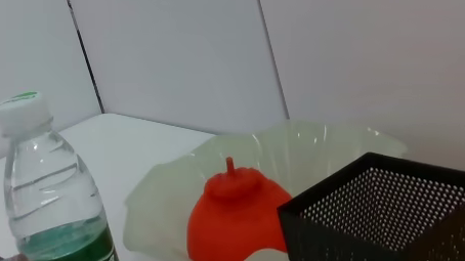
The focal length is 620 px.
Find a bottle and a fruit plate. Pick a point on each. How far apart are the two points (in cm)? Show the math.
Bottle: at (50, 210), depth ≈ 38.6 cm
Fruit plate: at (162, 196), depth ≈ 51.4 cm
Difference in the image plane ≈ 7.6 cm
Depth difference = 51.4 - 38.6 = 12.8 cm
Straight-line distance = √(difference in the image plane² + depth difference²) = √(7.6² + 12.8²) = 14.9 cm
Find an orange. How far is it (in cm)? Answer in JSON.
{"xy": [234, 214], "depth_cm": 43.1}
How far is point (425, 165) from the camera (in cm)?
31.5
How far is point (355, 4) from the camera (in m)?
0.51
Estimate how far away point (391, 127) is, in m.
0.53
